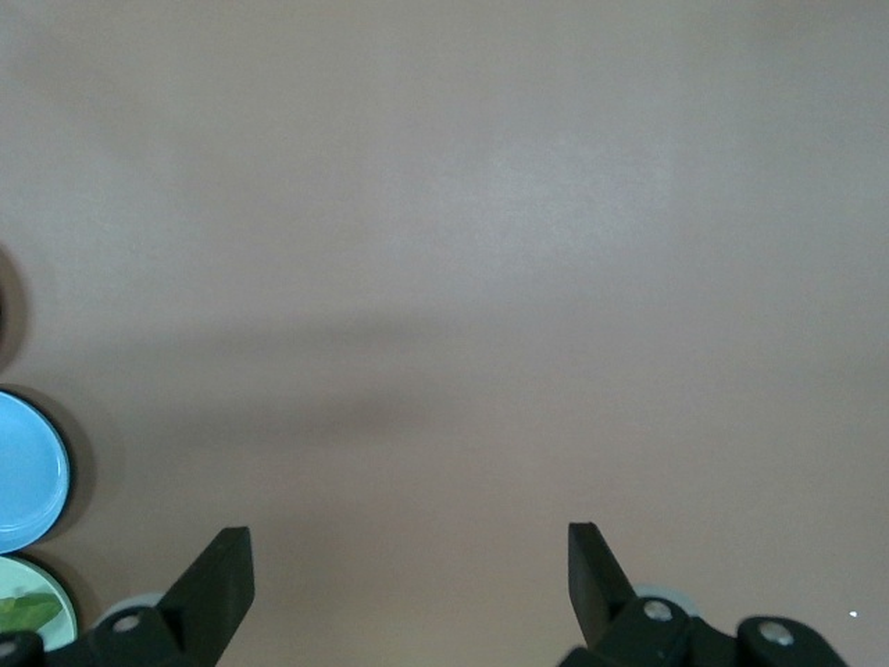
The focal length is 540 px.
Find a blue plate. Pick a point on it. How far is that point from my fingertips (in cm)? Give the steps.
Where the fingertips would meet: at (412, 531), depth ≈ 16.4 cm
Blue plate: at (35, 475), depth ≈ 61.4 cm
Ahead = object depth − fingertip depth = 61.4 − 16.4 = 45.0 cm
Right of the fingertips ≈ -46.5 cm
Down from the fingertips ≈ 10.2 cm
Total distance = √(ahead² + right² + down²) = √(45.0² + (-46.5)² + 10.2²) = 65.5 cm
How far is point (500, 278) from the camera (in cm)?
59.3
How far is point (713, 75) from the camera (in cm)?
56.3
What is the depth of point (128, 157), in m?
0.576
